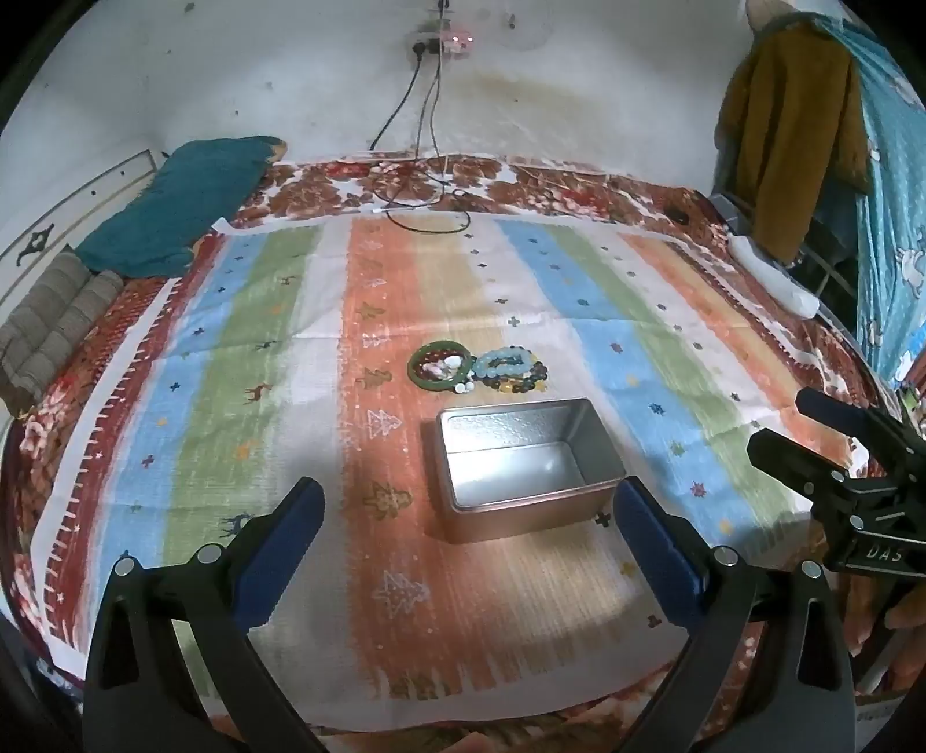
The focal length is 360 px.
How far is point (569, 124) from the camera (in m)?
0.903
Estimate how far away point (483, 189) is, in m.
0.861
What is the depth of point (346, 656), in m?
0.185
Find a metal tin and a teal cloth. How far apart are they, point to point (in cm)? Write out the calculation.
Metal tin: pixel (525, 466), depth: about 32.7 cm
Teal cloth: pixel (204, 181), depth: about 57.8 cm
Gap in the image plane: about 89.6 cm
Depth gap = 57.8 - 32.7 = 25.1 cm
Straight-line distance = sqrt(gap in the image plane^2 + depth gap^2) = sqrt(89.6^2 + 25.1^2) = 93.0 cm
